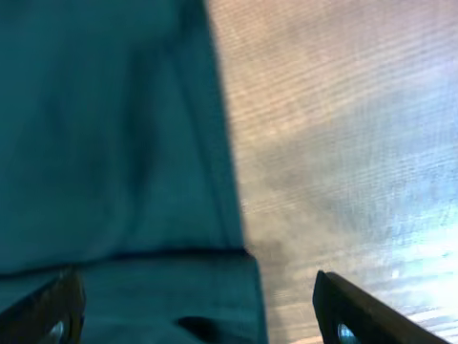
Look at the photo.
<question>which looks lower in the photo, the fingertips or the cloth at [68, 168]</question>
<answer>The fingertips</answer>
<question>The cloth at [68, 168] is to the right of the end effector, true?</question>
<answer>No</answer>
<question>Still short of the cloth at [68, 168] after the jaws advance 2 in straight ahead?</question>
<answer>Yes</answer>
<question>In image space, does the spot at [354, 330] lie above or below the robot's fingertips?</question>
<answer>Below</answer>
